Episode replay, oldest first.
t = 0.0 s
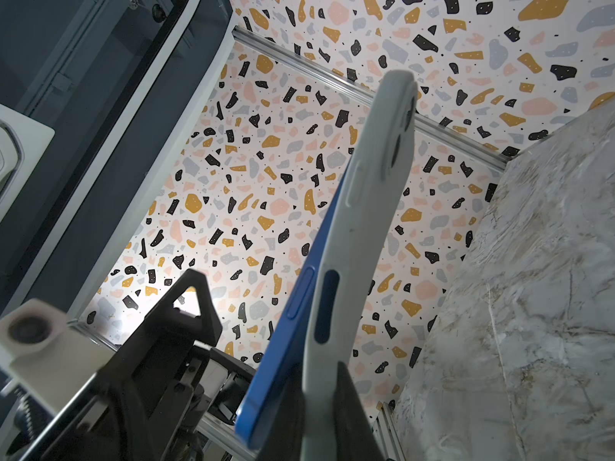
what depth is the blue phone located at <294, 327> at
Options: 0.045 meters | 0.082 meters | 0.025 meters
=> 0.082 meters
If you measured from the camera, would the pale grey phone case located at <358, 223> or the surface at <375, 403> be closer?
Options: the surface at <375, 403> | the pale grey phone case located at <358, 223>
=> the pale grey phone case located at <358, 223>
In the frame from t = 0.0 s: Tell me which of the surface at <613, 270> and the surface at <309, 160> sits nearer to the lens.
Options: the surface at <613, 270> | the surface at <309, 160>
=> the surface at <613, 270>
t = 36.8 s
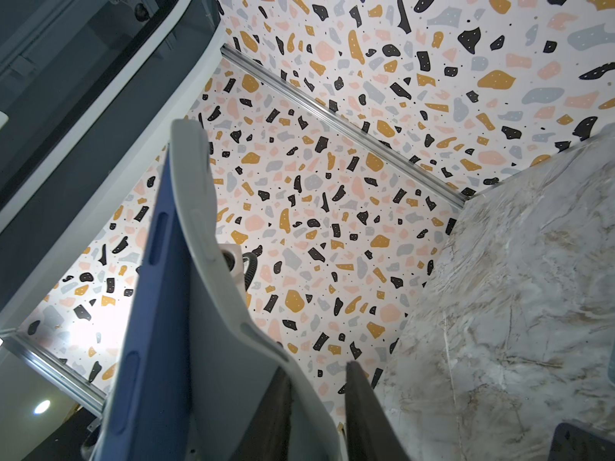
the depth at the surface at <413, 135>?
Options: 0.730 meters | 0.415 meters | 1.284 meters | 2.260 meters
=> 0.730 meters
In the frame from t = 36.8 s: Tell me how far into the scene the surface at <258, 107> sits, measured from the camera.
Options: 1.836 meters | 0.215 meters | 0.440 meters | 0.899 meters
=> 0.899 meters
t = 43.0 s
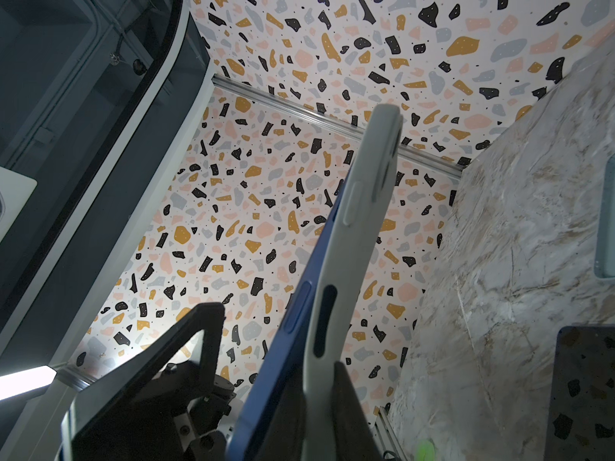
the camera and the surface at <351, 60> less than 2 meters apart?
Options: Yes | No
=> Yes
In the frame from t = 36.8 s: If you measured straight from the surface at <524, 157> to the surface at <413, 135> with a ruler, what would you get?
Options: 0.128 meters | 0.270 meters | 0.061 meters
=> 0.270 meters
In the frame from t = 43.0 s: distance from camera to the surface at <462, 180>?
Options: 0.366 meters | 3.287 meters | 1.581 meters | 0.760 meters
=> 0.760 meters
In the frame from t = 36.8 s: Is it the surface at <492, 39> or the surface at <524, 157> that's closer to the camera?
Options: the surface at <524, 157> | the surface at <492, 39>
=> the surface at <492, 39>
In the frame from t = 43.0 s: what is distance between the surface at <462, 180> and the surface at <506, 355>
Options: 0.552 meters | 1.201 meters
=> 0.552 meters
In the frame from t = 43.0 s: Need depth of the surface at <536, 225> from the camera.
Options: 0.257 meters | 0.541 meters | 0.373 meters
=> 0.373 meters
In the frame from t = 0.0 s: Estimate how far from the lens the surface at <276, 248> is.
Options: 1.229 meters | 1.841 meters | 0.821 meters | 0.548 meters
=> 0.821 meters
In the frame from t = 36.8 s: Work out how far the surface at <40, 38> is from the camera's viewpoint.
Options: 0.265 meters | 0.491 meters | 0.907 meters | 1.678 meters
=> 1.678 meters
